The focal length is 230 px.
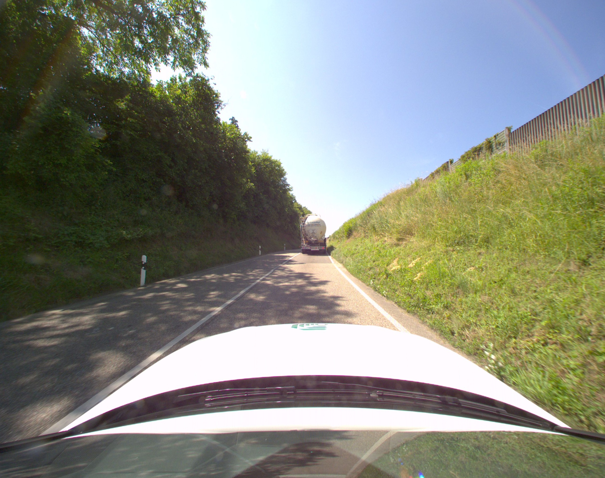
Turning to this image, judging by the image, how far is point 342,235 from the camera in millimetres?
23016

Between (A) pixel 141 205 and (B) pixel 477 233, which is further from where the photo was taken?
(A) pixel 141 205

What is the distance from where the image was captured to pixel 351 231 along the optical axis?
63.5 feet

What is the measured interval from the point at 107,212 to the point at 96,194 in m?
1.11

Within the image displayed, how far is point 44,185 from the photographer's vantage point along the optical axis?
8.01m

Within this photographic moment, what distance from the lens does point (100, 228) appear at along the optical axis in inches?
325

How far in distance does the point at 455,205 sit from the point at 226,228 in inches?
698

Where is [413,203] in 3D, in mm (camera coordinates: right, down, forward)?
(5156, -1624, 10930)

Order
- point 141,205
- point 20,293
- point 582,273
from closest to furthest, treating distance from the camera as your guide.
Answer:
point 582,273 → point 20,293 → point 141,205

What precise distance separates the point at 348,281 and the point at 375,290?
4.93ft

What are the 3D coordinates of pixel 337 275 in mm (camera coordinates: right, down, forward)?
(1219, 1499, 8974)

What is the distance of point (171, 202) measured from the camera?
547 inches

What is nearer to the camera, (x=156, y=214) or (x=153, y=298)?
(x=153, y=298)

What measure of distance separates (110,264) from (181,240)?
5100 mm

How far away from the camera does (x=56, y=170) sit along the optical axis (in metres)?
7.68

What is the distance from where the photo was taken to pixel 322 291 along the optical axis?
6.41 meters

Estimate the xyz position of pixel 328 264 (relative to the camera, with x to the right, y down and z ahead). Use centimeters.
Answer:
(131, 154, 1332)

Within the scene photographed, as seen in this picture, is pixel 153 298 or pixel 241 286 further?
pixel 241 286

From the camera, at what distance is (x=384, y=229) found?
11.1 m

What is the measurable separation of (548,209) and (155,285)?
10542mm

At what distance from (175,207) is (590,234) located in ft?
53.8

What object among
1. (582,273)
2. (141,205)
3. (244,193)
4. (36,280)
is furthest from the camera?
(244,193)

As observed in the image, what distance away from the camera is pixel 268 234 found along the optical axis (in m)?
34.4
